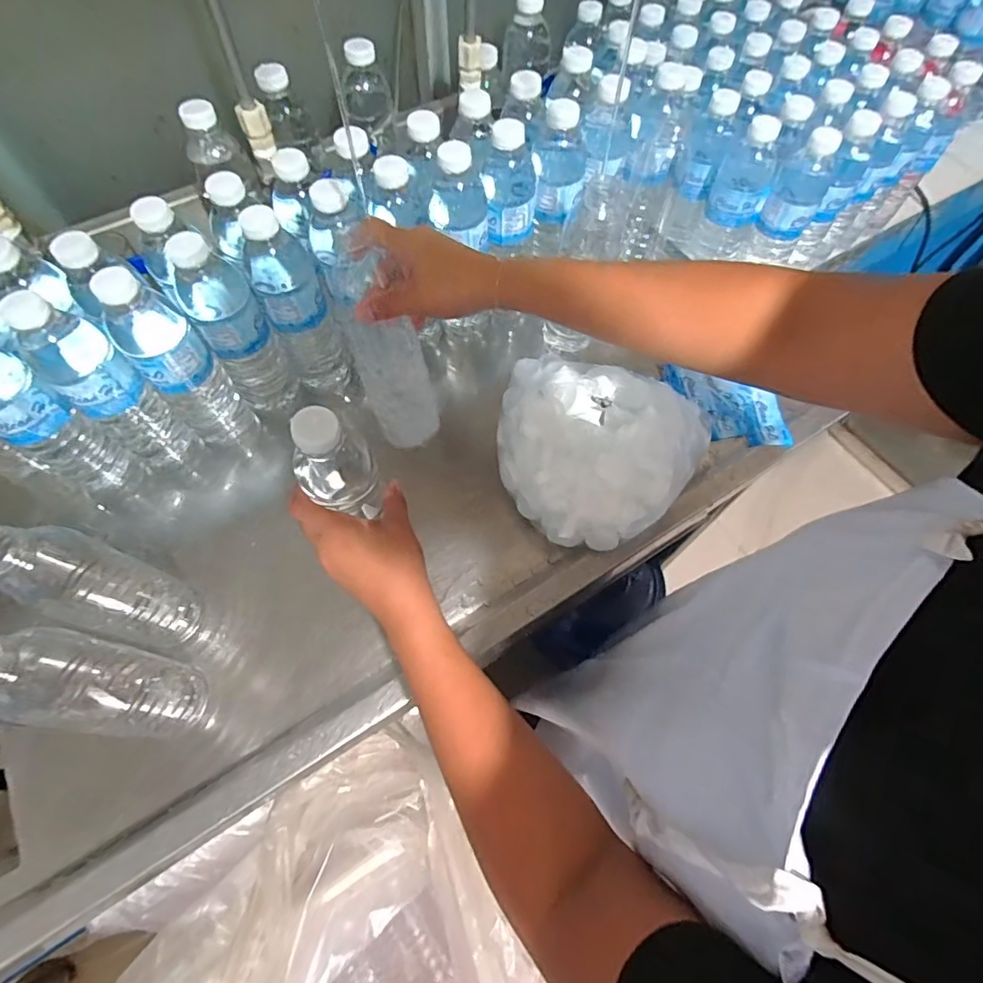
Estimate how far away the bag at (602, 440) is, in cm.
52.8
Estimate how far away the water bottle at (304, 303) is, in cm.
52.3
